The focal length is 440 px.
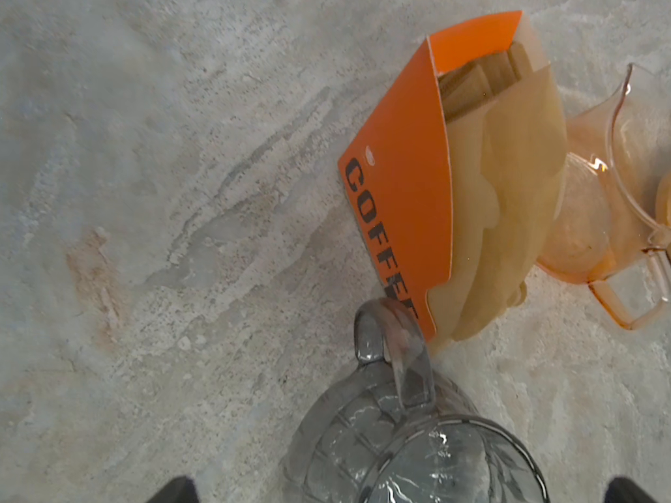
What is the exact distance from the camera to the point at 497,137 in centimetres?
16.0

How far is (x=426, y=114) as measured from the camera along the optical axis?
16.4cm

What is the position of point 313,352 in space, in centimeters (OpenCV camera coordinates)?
(-1.0, 5.2, 24.6)

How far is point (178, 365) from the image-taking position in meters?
0.236

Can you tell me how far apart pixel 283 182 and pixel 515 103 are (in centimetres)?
14.3

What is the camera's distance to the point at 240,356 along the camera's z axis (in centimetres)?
24.1

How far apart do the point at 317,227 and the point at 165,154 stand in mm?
88

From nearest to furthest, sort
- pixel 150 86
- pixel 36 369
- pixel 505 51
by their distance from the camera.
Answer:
pixel 505 51 < pixel 36 369 < pixel 150 86

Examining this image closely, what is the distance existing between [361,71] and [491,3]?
0.124 metres

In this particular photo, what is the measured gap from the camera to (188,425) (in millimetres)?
231

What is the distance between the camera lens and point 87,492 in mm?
220

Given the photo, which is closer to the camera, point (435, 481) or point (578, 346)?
point (435, 481)

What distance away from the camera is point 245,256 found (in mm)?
251

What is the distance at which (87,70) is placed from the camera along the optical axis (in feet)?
0.849

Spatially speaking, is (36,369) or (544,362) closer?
(36,369)

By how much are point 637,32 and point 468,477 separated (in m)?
0.362

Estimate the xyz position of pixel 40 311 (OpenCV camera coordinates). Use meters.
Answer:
(-0.135, 0.026, 0.232)

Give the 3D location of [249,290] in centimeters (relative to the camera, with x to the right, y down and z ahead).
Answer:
(-4.4, 2.0, 24.8)

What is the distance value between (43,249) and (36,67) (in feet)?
0.299

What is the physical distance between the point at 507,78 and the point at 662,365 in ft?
0.782

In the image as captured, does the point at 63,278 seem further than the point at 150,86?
No

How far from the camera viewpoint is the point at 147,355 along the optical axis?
0.770 feet

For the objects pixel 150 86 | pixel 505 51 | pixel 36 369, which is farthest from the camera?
pixel 150 86
